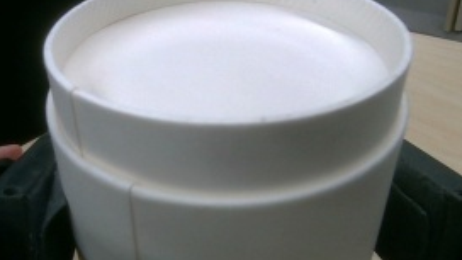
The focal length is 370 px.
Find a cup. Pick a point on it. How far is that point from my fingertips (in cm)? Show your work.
Where the fingertips would meet: at (210, 142), depth: about 11.2 cm
Cup: at (228, 163), depth: about 4.8 cm
Forward = object depth - fingertip depth = 4.8 - 11.2 = -6.4 cm
Right of the fingertips: about -0.3 cm
Down from the fingertips: about -0.1 cm
Straight-line distance = sqrt(forward^2 + right^2 + down^2) = sqrt((-6.4)^2 + (-0.3)^2 + (-0.1)^2) = 6.4 cm
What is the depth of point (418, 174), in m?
0.074
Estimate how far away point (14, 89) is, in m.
0.663
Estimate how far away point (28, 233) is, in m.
0.067
